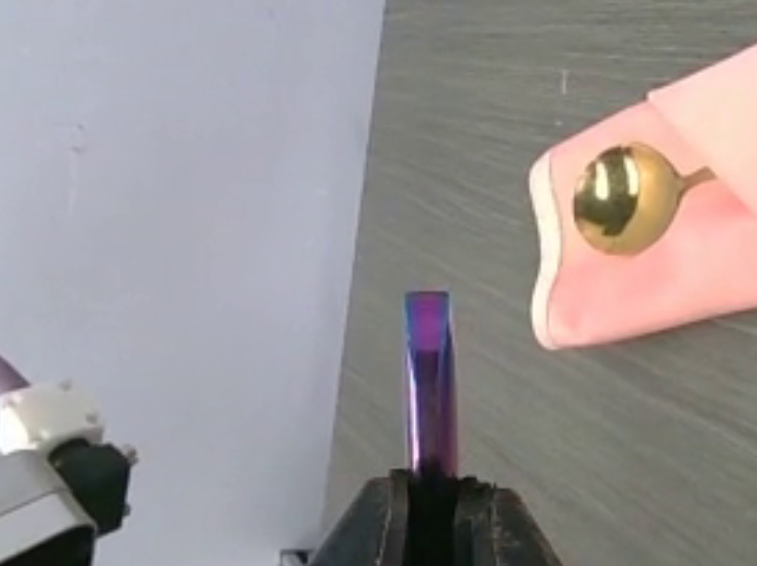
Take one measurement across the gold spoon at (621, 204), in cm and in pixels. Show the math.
Actual span ≈ 4.1 cm
Endpoints: (588, 241), (665, 157)
Span in the image = √((665 − 588)² + (241 − 157)²) = 114 px
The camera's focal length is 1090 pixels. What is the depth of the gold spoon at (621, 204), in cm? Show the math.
Depth = focal length × actual span / span in the image = 1090 × 4.1 / 114 = 39.2 cm
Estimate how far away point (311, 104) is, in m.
0.74
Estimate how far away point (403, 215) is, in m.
0.63
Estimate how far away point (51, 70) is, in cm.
66.8
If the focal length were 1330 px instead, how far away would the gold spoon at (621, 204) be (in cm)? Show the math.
Depth = focal length × actual span / span in the image = 1330 × 4.1 / 114 = 47.8 cm
